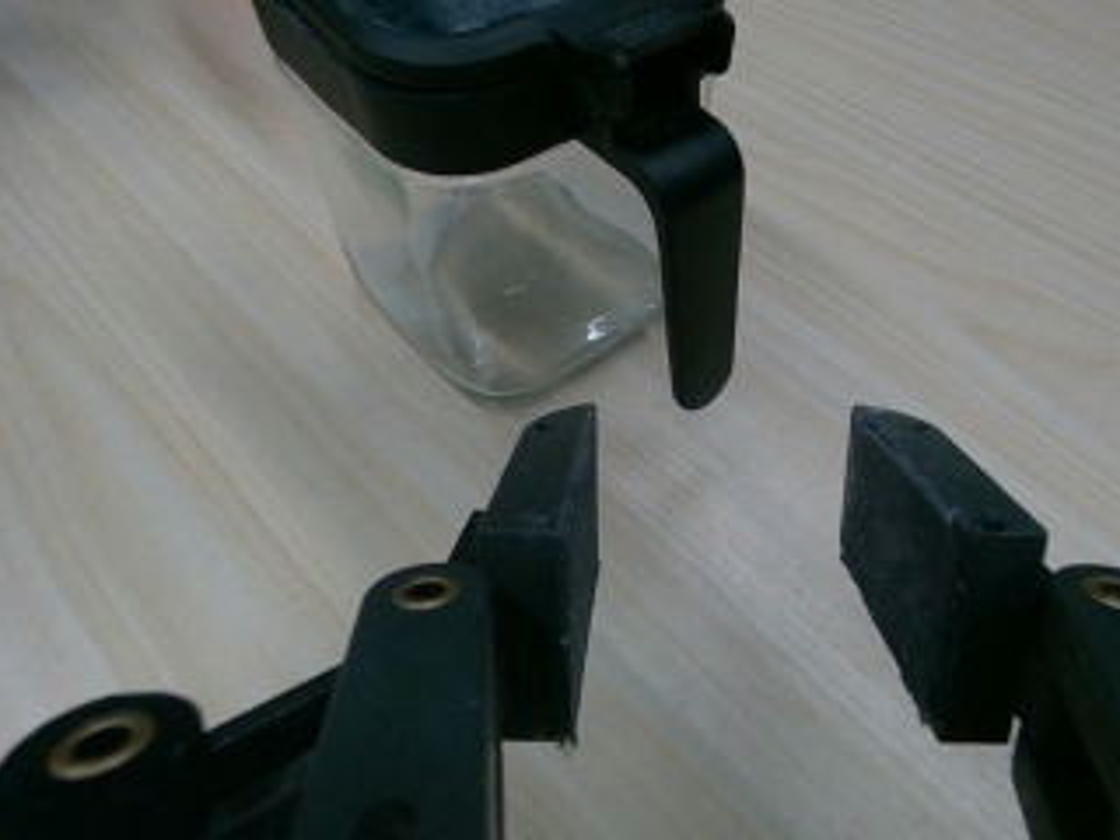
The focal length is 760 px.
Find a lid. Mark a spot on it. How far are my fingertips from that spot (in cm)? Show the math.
Where the fingertips would meet: pixel (717, 463), depth ≈ 11.2 cm
Lid: pixel (470, 82), depth ≈ 11.2 cm
Forward = object depth - fingertip depth = 11.2 - 11.2 = 0.0 cm
Right of the fingertips ≈ -3.6 cm
Down from the fingertips ≈ -5.6 cm
Straight-line distance = √(forward² + right² + down²) = √(0.0² + (-3.6)² + (-5.6)²) = 6.7 cm
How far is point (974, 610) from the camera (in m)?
0.072
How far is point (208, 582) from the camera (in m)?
0.154
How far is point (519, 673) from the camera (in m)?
0.074
